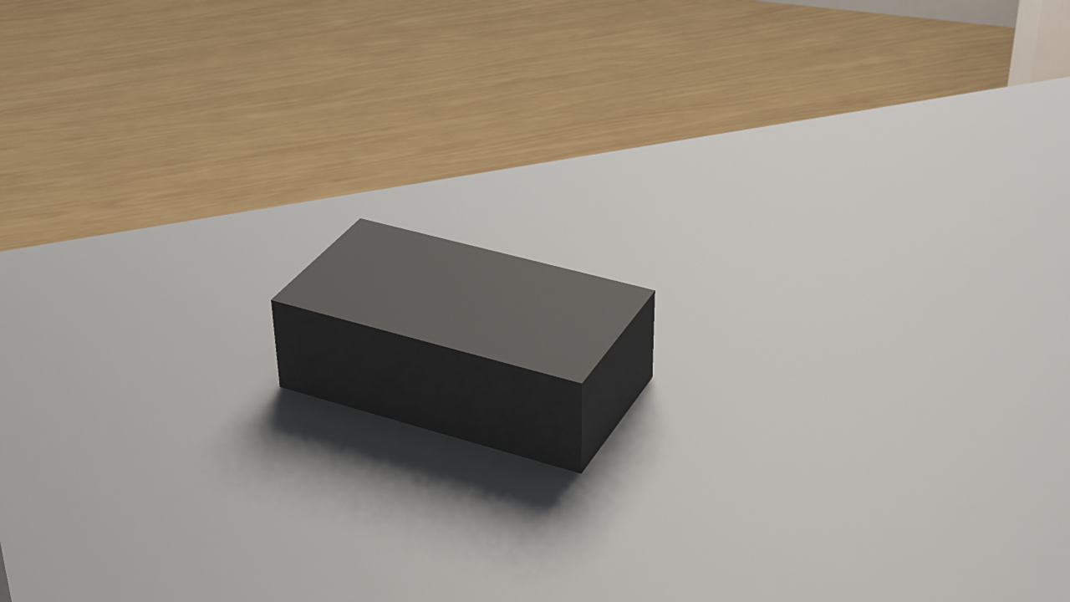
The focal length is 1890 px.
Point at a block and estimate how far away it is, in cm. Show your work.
Pixel: (466, 342)
Edges: (273, 297), (643, 388)
Size in pixels = √((643 − 273)² + (388 − 297)²) = 381 px
Physical size ≈ 8.0 cm
Depth = focal length × physical size ÷ size in pixels = 1890 × 8.0 ÷ 381 = 39.7 cm
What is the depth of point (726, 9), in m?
2.83
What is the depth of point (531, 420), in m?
0.38
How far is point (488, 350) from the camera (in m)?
0.38
